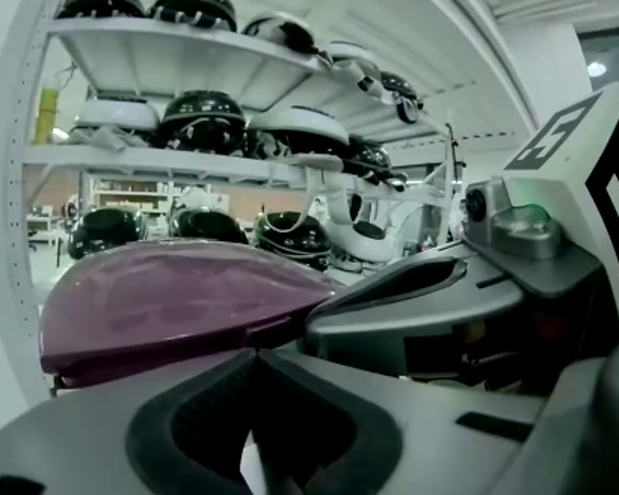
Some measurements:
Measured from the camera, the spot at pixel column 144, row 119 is 20in away.
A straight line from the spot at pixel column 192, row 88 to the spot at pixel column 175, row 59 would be 11in long.
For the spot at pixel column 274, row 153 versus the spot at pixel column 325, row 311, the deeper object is the spot at pixel column 274, row 153.
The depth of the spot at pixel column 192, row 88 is 33in.
